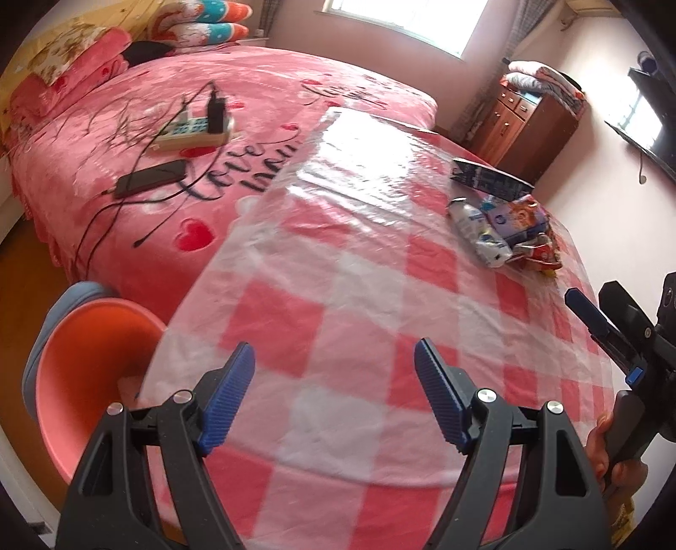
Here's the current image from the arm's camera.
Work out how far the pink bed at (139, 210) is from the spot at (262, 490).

Around 378 mm.

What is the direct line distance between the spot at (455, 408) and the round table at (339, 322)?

Around 114 mm.

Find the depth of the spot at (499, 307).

Around 226 mm.

